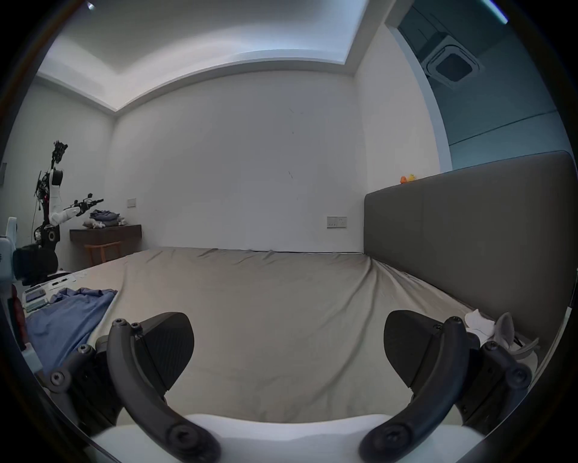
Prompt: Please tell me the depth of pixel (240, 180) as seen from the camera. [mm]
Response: It's about 1385 millimetres away.

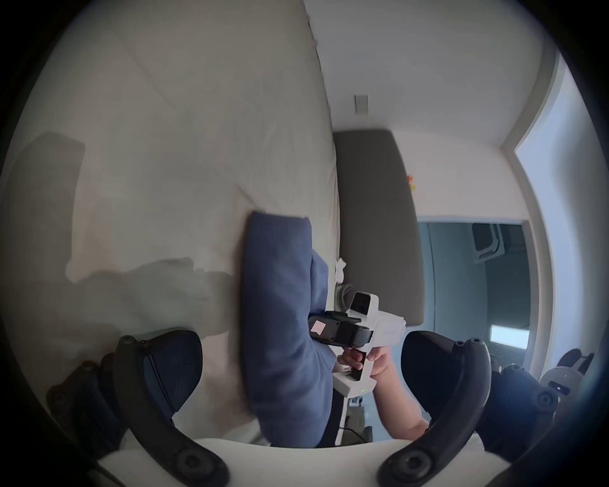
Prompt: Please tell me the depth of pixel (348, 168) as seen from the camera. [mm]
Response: It's about 1177 millimetres away.

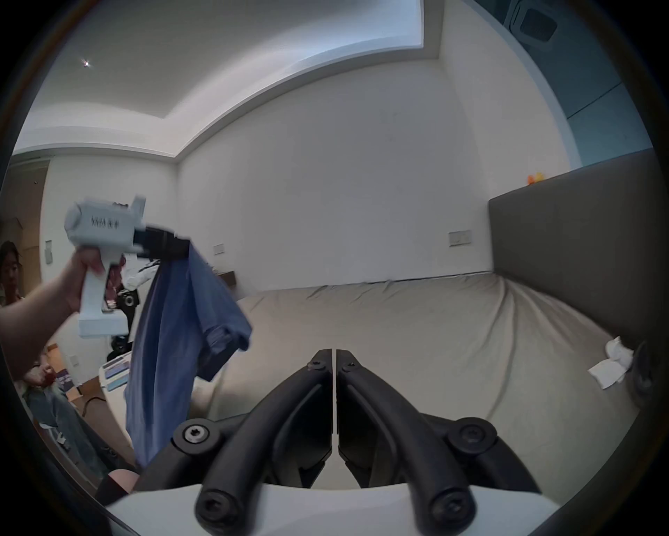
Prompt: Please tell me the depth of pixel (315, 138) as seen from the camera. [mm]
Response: It's about 1383 millimetres away.

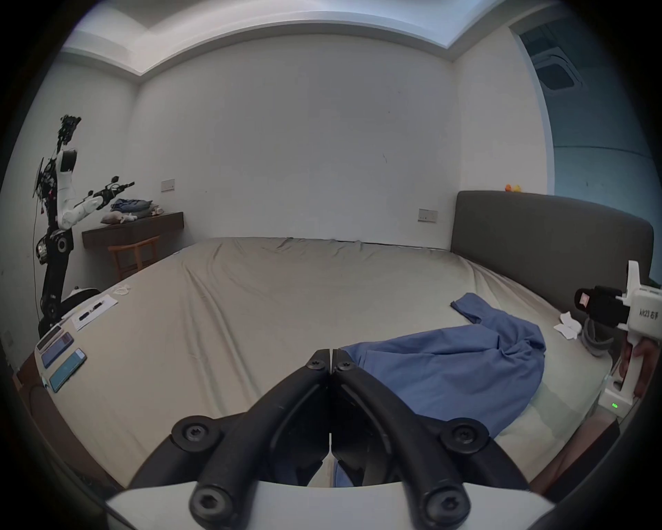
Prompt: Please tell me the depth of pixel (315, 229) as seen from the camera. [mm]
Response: It's about 1425 millimetres away.

